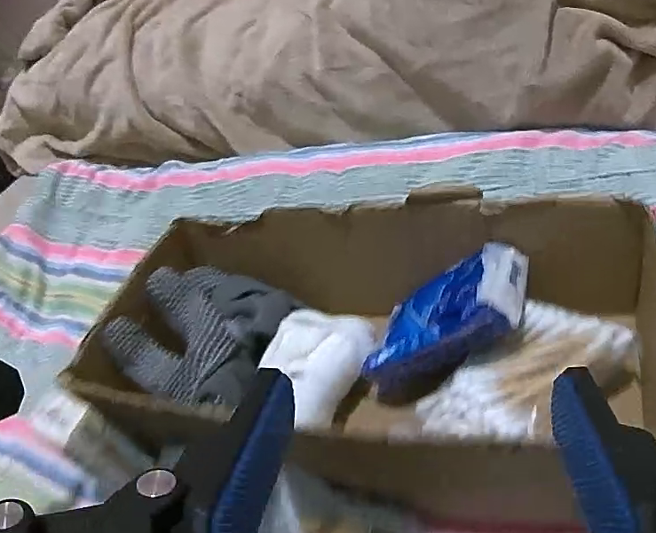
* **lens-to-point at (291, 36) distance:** 45 cm
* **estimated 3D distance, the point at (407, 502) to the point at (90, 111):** 58 cm
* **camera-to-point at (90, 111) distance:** 60 cm
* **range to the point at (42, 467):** 28 cm
